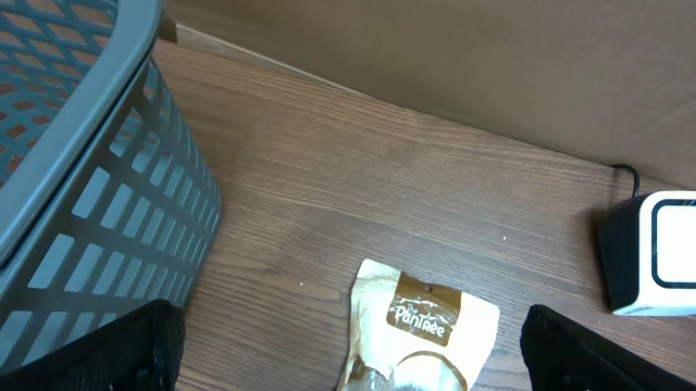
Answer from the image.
Measured from the camera, is pixel [60, 246] farther than pixel [601, 88]?
(A) Yes
(B) No
Answer: B
Based on this photo, what's the distance between pixel [321, 350] and pixel [612, 148]?
(A) 682 millimetres
(B) 414 millimetres
Answer: B
Camera distance of pixel [321, 350]?
(A) 367 millimetres
(B) 170 millimetres
Answer: A
How far is pixel [587, 95] from pixel [58, 22]?
(A) 817 millimetres
(B) 483 millimetres
Answer: B
How far is pixel [58, 22] from where the picture was taken?
(A) 266 millimetres
(B) 130 millimetres
(C) 63 millimetres
Answer: A
What depth would a depth sensor at the camera report for pixel [286, 316]?
(A) 539 millimetres
(B) 265 millimetres
(C) 378 millimetres
(D) 186 millimetres
Answer: C
Find the depth of pixel [612, 148].
(A) 243 millimetres
(B) 422 millimetres
Answer: B
